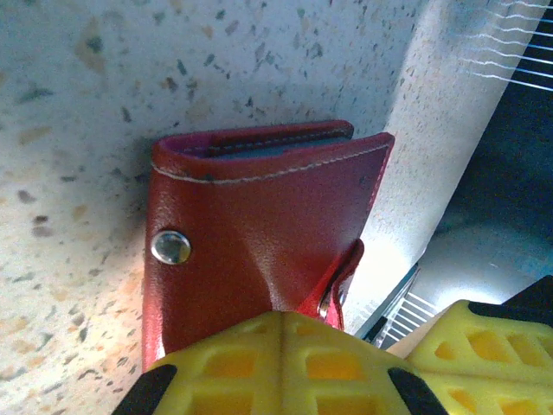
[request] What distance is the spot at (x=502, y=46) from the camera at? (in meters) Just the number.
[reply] 0.307
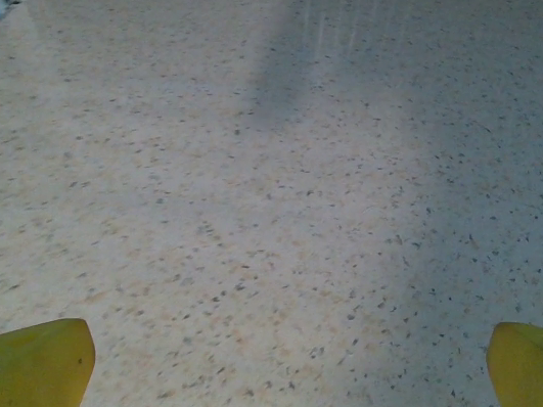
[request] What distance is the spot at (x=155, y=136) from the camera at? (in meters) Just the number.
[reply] 0.258
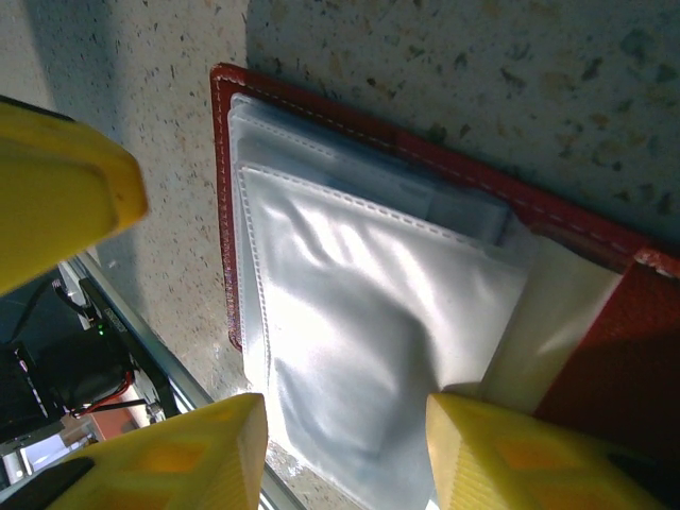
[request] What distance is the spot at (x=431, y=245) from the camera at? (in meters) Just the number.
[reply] 0.073
